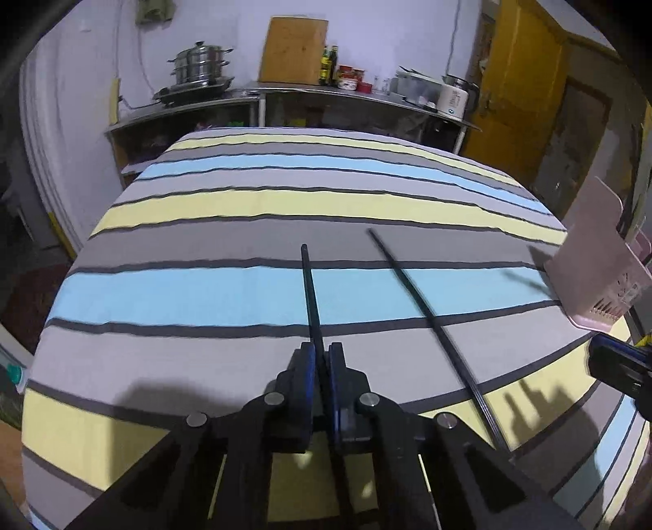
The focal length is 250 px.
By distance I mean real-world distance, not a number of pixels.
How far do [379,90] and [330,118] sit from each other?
34.9cm

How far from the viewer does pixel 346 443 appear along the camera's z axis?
6.6cm

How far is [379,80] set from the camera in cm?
103.9

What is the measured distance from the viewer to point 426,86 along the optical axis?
0.944 meters

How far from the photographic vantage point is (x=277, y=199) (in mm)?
217

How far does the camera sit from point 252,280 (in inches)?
6.08

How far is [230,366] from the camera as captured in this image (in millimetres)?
117

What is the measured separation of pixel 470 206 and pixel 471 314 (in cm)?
18.4

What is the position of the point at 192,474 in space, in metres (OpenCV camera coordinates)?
(-0.034, 0.049, 0.044)

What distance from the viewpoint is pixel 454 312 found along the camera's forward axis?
0.157 meters

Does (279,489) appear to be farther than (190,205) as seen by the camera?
No

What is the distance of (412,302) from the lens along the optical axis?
15.8 centimetres

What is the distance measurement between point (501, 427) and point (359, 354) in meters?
0.104

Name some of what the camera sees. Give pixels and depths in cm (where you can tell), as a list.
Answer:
- yellow door (518, 82)
- steel counter (326, 92): 80.3 cm
- cutting board (294, 49)
- steamer pot (200, 65)

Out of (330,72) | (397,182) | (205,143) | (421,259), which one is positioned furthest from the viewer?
(330,72)

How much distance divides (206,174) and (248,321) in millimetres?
202

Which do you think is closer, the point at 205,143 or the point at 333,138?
the point at 205,143

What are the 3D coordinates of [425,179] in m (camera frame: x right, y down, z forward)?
(0.138, -0.142, 0.296)
